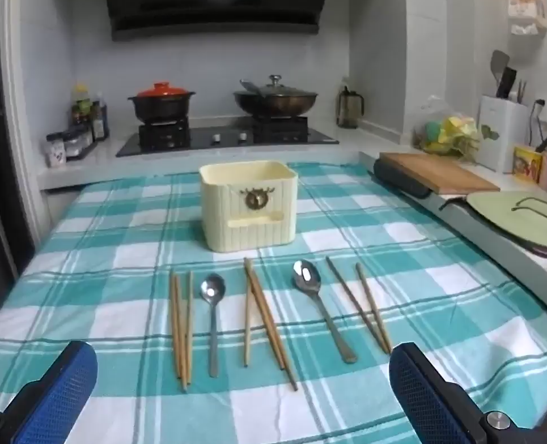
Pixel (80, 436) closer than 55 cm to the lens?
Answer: Yep.
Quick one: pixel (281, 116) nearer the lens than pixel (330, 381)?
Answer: Nope.
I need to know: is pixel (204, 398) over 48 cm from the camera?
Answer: Nope.
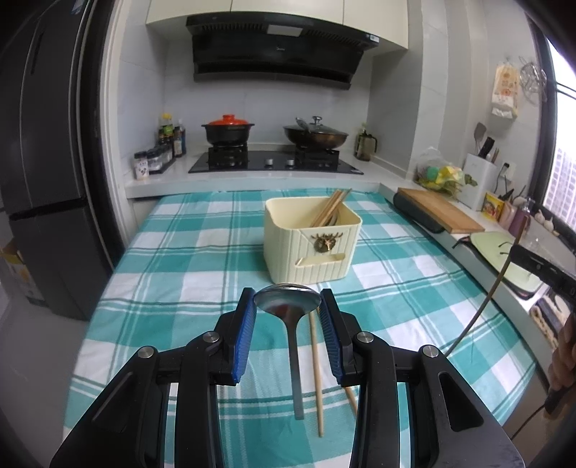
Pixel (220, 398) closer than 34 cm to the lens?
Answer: Yep.
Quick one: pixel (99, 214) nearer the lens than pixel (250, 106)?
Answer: Yep.
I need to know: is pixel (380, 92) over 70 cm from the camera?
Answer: Yep.
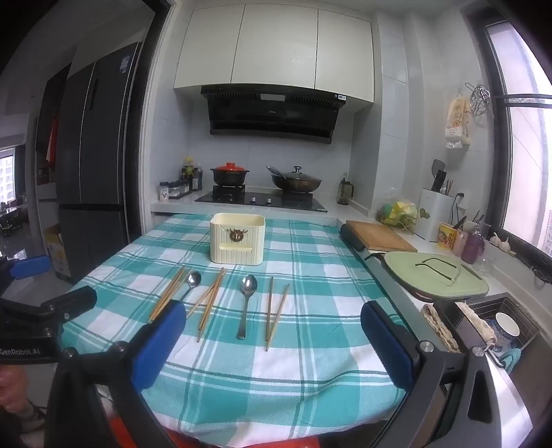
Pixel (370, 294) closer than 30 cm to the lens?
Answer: Nope.
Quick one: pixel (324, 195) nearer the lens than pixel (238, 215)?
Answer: Nope.
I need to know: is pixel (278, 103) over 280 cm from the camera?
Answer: Nope.
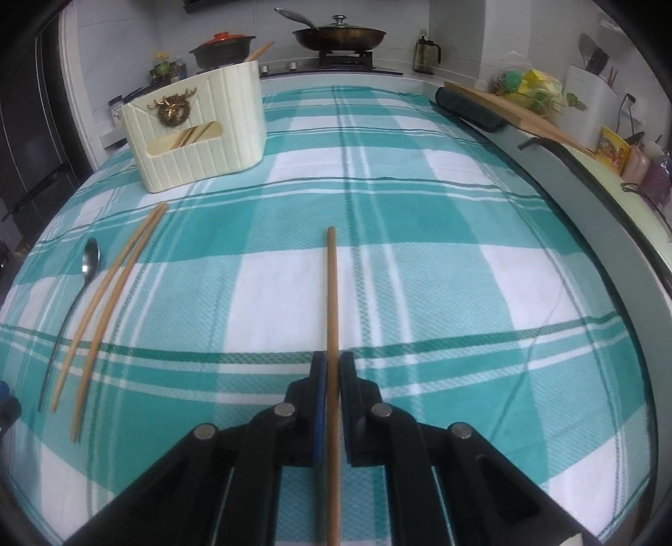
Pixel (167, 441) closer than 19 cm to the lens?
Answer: Yep.
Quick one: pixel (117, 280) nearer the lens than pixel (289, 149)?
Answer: Yep.
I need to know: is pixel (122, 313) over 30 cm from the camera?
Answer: Nope.
